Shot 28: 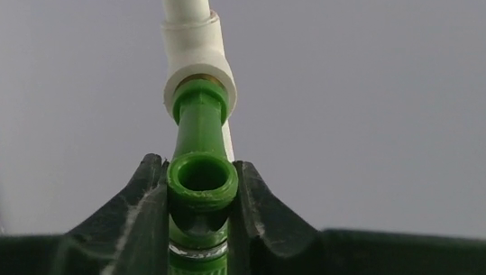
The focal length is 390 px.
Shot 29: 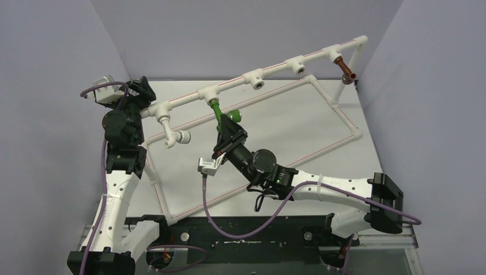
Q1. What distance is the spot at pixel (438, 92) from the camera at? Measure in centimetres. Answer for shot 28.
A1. approx. 68.2 centimeters

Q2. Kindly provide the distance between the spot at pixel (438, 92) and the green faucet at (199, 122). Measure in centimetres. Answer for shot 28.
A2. approx. 62.7 centimeters

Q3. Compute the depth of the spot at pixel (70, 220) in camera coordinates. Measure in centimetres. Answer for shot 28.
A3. approx. 64.9 centimeters

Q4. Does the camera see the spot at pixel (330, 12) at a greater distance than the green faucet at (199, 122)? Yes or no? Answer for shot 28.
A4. yes

